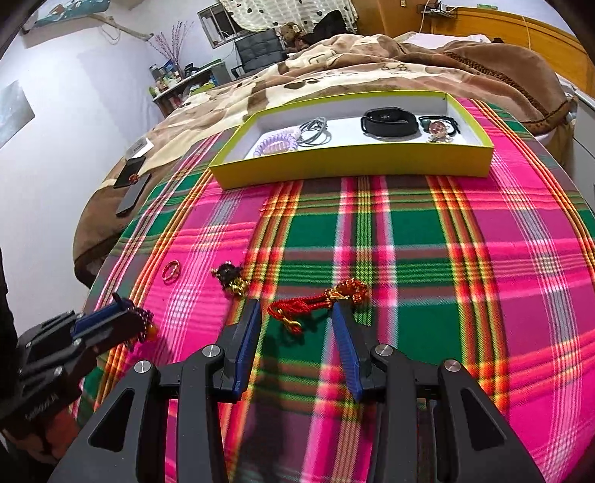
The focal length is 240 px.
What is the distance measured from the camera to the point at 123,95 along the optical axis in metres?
1.36

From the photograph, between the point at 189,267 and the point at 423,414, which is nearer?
the point at 423,414

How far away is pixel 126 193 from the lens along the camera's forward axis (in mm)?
540

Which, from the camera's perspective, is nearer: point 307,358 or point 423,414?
point 423,414

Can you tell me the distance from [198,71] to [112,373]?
8.092 feet

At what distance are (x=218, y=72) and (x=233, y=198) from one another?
2357mm

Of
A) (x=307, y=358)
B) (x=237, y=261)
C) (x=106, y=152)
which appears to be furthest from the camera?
(x=106, y=152)

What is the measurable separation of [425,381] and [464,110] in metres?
0.27

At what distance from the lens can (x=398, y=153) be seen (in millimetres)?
169

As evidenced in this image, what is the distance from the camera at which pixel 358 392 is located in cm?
6.4

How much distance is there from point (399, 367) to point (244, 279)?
12.1 centimetres

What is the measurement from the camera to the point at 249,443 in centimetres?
9.0

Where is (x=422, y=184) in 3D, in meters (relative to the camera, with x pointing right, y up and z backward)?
(0.104, 0.048, -0.172)

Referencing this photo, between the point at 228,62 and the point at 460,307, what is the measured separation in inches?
110.62

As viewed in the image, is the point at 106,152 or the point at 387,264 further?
the point at 106,152

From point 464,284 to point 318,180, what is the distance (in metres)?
0.15

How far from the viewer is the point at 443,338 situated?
99mm

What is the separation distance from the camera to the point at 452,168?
16.2 cm

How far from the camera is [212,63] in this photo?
1.85m

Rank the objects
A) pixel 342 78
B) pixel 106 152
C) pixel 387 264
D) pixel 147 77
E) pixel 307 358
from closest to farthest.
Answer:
pixel 307 358
pixel 387 264
pixel 342 78
pixel 106 152
pixel 147 77

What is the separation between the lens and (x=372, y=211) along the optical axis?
0.17m

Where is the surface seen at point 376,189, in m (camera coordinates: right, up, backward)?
(0.065, 0.043, -0.183)

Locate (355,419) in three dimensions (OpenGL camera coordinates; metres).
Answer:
(0.029, -0.087, -0.088)
